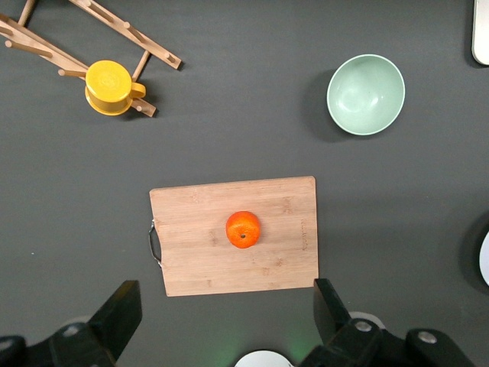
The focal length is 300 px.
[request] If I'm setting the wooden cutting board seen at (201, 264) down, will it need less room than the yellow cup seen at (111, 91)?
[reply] No.
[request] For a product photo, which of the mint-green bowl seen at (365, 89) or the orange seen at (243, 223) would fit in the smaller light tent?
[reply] The orange.
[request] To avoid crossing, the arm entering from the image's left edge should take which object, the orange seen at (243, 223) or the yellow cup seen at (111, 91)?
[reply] The yellow cup.
